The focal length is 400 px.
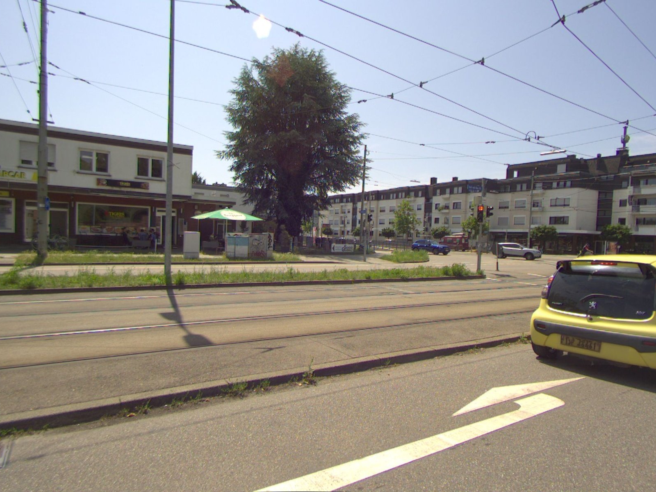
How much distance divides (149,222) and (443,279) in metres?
21.1

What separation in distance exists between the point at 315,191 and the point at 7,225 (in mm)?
22980

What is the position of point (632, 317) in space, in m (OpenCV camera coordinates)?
(3.45, 0.78, 4.78)

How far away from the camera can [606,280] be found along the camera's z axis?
564 centimetres

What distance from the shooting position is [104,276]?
9886 mm

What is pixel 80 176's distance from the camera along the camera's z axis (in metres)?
23.6

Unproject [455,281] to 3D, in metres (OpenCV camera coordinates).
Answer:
(4.54, 1.21, 14.76)

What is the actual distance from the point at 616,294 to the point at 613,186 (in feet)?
243

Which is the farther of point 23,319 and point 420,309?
point 420,309

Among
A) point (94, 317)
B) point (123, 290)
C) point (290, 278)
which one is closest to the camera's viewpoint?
point (94, 317)

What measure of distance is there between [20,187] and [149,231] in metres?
7.68

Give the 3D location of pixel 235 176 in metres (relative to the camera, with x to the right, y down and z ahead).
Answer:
(-9.75, -6.99, 41.79)

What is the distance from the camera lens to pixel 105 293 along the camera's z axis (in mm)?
8652

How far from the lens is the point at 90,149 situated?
23914mm

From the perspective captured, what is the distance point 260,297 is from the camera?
9.34 m

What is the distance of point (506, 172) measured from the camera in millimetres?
77396

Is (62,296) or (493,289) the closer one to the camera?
(62,296)

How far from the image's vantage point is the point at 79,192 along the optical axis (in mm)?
25287

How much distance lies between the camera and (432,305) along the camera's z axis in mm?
9216

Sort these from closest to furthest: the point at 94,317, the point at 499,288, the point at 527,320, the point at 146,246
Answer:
1. the point at 527,320
2. the point at 94,317
3. the point at 499,288
4. the point at 146,246

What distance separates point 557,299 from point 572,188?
6976cm

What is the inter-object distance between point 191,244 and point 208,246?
6966mm

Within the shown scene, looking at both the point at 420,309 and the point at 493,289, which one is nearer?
the point at 420,309
